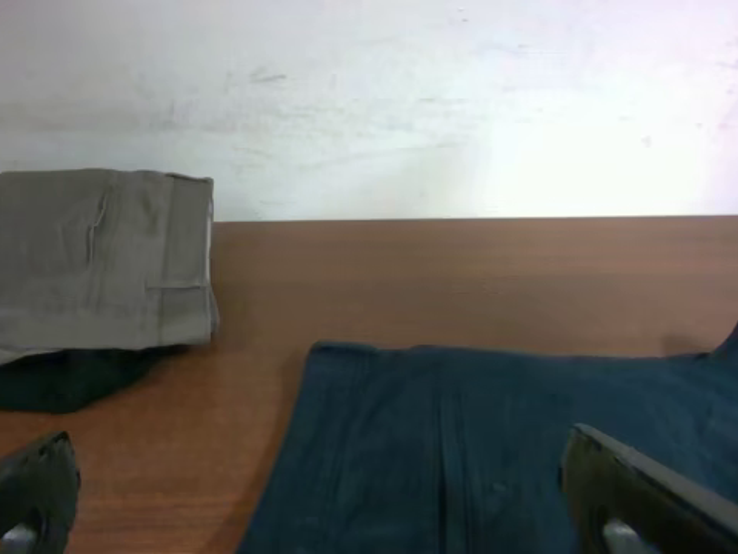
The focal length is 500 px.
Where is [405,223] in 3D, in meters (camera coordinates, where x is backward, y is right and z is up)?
(-0.635, 0.044, 0.067)

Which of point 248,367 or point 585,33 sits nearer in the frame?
point 248,367

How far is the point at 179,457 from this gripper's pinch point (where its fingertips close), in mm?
251

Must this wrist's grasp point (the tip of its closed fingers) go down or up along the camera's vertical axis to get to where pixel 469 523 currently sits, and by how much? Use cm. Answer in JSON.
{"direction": "down", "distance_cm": 10.2}

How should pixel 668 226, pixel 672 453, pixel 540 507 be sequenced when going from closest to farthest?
1. pixel 540 507
2. pixel 672 453
3. pixel 668 226

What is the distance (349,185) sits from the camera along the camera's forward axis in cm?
61.6

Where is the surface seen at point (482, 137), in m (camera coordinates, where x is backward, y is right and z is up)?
(-0.605, 0.132, 0.165)

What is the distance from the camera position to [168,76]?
0.53m

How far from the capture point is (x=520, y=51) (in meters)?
0.56

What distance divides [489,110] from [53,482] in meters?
0.59

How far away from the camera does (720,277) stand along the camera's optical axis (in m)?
0.55

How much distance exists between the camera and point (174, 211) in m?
0.47

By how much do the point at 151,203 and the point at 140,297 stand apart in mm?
120

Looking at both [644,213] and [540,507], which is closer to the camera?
[540,507]

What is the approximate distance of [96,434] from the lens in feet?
1.03

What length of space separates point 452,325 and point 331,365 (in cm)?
12.3

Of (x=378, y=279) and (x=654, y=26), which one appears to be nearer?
(x=378, y=279)

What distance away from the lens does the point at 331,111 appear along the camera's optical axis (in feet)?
1.86

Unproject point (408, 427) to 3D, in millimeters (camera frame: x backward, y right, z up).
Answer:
(-333, 25, -99)

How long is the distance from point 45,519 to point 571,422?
1.098 feet

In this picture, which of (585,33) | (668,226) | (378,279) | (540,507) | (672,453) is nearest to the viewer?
(540,507)

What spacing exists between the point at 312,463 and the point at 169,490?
0.282 feet

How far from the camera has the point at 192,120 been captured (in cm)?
55.4

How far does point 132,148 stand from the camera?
0.56 m

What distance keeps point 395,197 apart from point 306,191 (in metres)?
0.11

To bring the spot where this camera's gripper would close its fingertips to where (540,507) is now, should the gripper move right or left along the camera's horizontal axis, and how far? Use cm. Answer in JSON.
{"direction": "right", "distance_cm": 10.6}

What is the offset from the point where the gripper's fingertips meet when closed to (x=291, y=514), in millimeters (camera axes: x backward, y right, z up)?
(-179, -34, -98)
